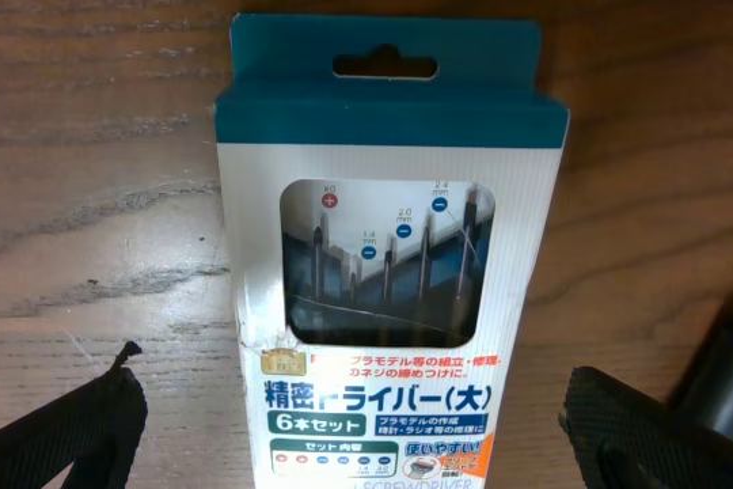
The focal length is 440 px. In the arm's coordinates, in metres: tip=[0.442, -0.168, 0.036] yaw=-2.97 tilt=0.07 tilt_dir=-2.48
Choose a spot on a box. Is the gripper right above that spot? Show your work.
Box: pixel (391, 135)
Where the gripper would land: (344, 341)
Error right in the picture: about 0.010 m
Error up in the picture: about 0.054 m
Picture right, in the arm's axes = (cos(yaw), sin(yaw)) = (cos(-2.97), sin(-2.97)) = (-0.985, -0.171)
Picture up, in the arm's axes = (-sin(yaw), cos(yaw)) = (0.171, -0.985)
Move = error right * picture right + error up * picture up = 0.010 * (-0.985, -0.171) + 0.054 * (0.171, -0.985) = (-0.001, -0.055) m
New position = tip + move = (0.442, -0.168) + (-0.001, -0.055) = (0.441, -0.223) m
Length of the move = sqrt((-0.001)^2 + (-0.055)^2) = 0.055 m
Lined up (within 0.02 m)? 0.055 >= 0.02, so no
